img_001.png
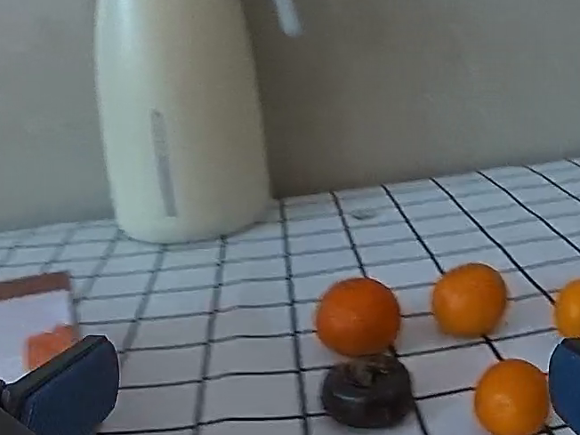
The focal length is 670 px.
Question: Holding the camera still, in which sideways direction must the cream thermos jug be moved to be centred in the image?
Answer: Right.

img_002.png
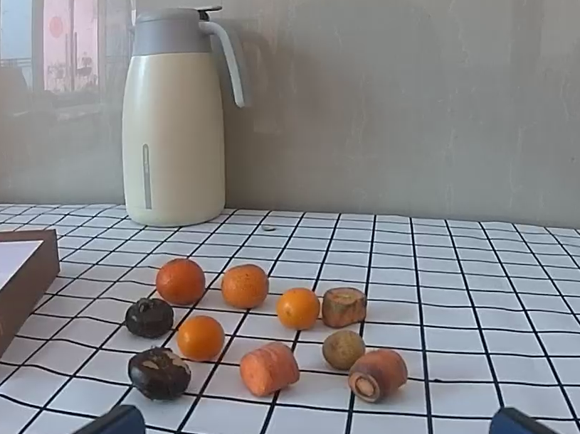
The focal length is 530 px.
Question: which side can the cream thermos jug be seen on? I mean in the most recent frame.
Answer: Left.

